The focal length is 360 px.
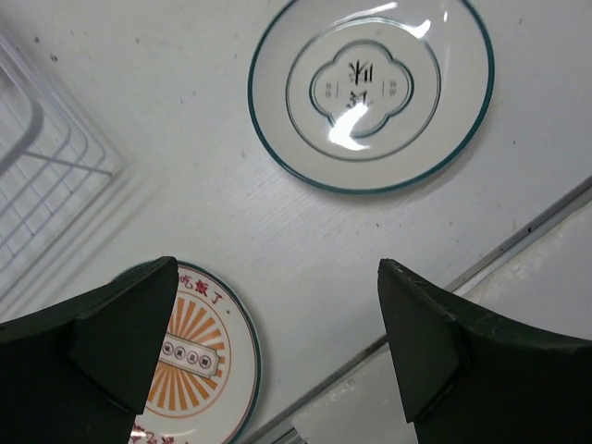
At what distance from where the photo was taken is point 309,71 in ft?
1.083

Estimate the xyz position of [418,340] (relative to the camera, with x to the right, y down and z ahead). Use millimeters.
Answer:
(37, 33, 102)

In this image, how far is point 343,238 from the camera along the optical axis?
308 mm

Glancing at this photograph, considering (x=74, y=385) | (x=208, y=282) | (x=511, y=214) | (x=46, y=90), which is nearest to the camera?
(x=74, y=385)

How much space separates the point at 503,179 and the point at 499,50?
0.109 m

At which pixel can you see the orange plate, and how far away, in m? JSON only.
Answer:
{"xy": [199, 355], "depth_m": 0.325}

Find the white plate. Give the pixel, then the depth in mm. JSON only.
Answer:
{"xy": [370, 92], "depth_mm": 316}

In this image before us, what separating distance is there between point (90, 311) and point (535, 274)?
296 millimetres

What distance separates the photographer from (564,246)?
26.7 cm

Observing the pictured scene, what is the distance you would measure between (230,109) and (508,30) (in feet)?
0.812

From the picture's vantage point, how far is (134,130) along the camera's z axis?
369mm

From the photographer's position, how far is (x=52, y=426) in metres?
0.076

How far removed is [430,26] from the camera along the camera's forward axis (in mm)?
311

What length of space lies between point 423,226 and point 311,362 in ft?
0.477

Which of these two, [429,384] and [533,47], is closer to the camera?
[429,384]

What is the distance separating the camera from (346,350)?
0.298 meters

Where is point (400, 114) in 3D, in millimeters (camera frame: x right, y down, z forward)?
(95, -95, 308)

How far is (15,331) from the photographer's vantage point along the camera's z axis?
0.238ft

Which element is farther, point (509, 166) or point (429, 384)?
point (509, 166)
